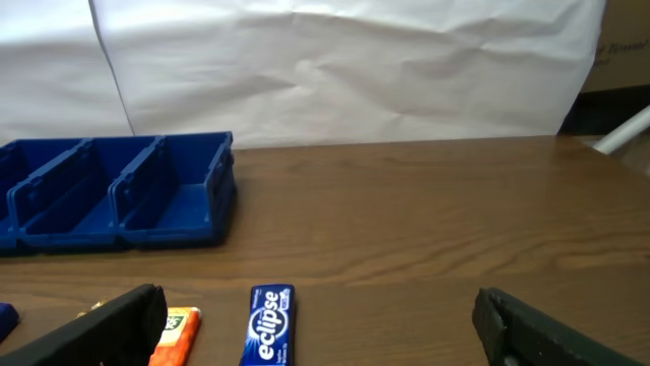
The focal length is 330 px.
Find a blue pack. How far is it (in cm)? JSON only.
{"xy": [271, 320], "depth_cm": 26.6}
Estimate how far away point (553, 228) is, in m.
0.400
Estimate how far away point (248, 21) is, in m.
0.509
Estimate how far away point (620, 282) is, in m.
0.325
